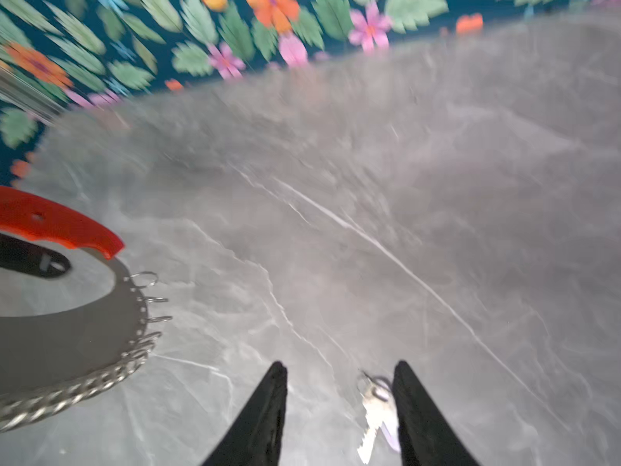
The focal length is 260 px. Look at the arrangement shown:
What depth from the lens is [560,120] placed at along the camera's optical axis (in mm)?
228

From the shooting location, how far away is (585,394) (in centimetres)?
16.7

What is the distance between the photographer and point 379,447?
206 millimetres

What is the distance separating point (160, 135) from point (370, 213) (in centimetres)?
38.4

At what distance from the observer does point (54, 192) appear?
1.666 ft

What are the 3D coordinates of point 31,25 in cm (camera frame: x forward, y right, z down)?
(46.8, -44.9, -31.5)

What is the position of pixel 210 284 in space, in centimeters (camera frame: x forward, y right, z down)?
(31.8, -11.3, 5.5)

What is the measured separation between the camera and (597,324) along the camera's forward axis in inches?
6.89

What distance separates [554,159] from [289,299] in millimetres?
284

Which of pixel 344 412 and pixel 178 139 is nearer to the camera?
pixel 344 412

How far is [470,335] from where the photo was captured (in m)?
0.205

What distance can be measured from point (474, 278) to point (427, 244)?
48mm

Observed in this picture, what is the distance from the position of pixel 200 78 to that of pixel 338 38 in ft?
0.878

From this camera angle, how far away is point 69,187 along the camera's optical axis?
1.630 feet

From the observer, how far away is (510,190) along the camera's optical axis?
226mm

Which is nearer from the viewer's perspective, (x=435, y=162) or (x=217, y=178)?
(x=435, y=162)

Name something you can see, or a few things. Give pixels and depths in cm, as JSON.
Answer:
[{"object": "keys", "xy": [376, 412], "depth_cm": 21.3}]

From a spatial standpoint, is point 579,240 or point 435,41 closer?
point 579,240
